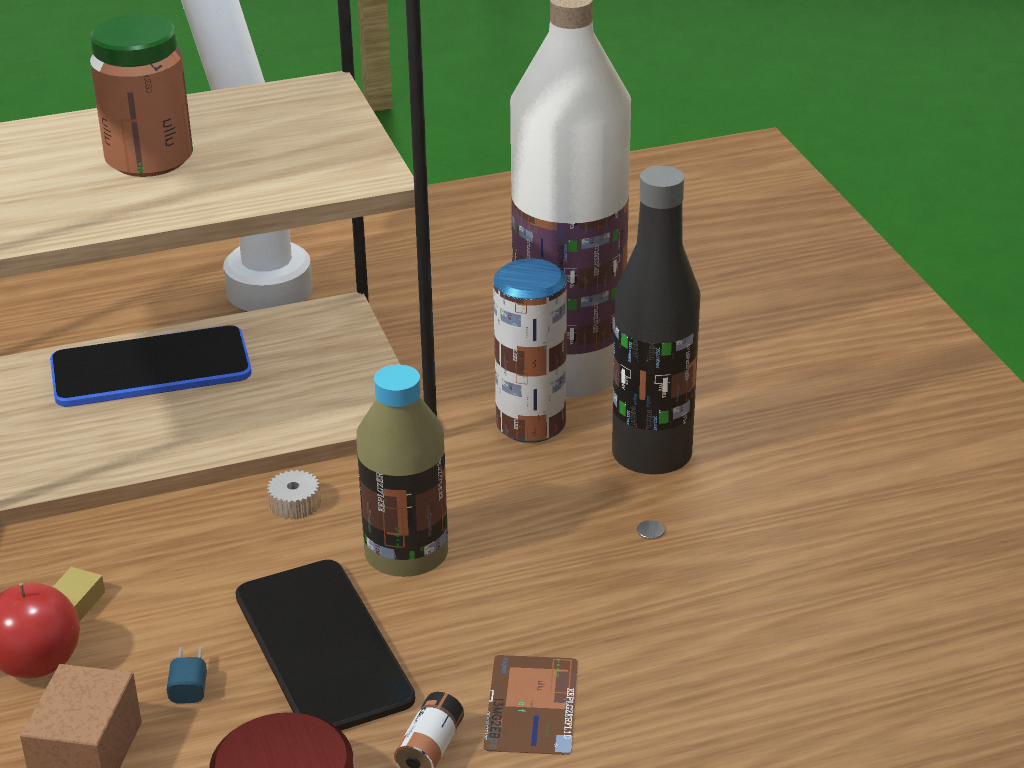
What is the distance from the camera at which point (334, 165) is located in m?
1.364

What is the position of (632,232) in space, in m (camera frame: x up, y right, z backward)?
(0.134, 0.107, -1.708)

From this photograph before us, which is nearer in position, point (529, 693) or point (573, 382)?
point (529, 693)

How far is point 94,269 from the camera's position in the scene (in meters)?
1.666

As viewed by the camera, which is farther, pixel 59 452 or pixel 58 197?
pixel 59 452

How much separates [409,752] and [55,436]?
0.436m

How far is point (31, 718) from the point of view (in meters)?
1.153

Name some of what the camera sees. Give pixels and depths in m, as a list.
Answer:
- box (83,720): 1.151 m
- coin (650,529): 1.361 m

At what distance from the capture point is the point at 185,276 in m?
1.655

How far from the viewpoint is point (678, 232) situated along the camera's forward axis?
4.346 ft

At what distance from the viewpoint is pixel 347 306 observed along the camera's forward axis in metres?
1.586

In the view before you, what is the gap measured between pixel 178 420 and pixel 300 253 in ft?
0.733

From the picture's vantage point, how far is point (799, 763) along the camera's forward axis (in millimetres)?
1176

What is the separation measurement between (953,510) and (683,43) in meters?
2.724

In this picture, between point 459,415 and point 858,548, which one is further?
point 459,415

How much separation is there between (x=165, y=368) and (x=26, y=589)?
306 mm

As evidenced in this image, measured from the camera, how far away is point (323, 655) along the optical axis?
4.095 ft

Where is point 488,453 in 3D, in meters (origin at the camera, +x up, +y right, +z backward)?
(-0.052, -0.018, -1.440)
